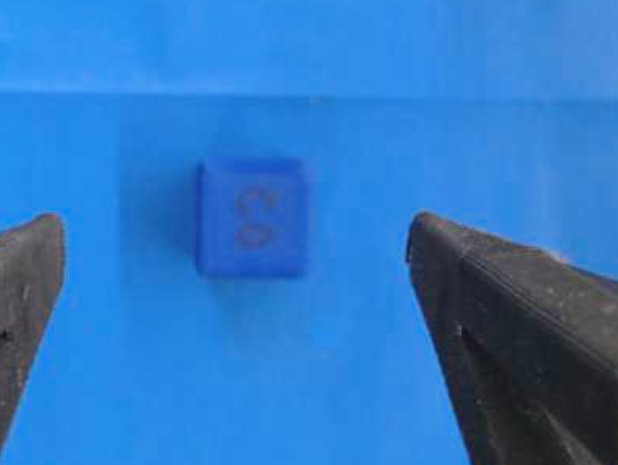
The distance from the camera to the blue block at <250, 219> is 339 millimetres.
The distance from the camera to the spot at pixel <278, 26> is 378 millimetres.
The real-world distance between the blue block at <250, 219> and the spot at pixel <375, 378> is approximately 89 millimetres.
